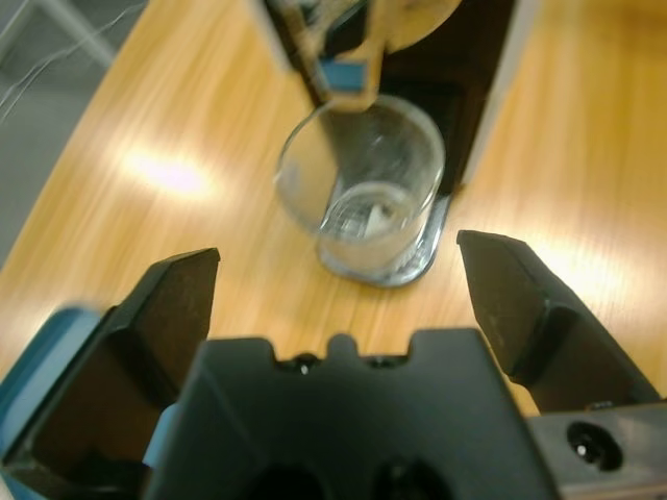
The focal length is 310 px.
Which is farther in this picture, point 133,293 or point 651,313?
point 651,313

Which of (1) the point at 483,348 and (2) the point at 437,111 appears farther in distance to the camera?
(2) the point at 437,111

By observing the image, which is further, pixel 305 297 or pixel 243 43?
pixel 243 43

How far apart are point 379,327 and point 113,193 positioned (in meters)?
0.291

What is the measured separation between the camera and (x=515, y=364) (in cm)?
8.4

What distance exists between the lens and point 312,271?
0.793 feet

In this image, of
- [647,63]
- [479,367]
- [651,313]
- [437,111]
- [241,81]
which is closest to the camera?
[479,367]

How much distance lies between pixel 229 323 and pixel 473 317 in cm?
18.2

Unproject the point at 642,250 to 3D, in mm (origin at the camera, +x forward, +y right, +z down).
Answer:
(198, 197, -13)

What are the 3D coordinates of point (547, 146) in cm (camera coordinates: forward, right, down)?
(22.9, 15.4, -9.2)

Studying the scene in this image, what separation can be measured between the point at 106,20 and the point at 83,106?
465 millimetres

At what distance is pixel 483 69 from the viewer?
0.114m

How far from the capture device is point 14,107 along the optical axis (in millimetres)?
1621

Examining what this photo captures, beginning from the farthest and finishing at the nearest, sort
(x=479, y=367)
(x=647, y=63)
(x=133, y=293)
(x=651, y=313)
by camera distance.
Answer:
(x=647, y=63), (x=651, y=313), (x=133, y=293), (x=479, y=367)

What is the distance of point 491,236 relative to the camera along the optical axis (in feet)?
0.322

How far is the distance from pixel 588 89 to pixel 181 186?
1.147ft

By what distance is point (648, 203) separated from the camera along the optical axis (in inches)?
8.05

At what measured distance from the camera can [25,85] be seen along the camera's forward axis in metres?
1.650

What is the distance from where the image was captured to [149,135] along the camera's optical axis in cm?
31.4

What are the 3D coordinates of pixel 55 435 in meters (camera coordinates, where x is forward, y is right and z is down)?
(0.054, -0.051, 0.030)

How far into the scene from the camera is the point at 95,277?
0.929 feet

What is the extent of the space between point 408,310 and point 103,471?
0.187 meters

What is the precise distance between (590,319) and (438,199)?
0.508ft
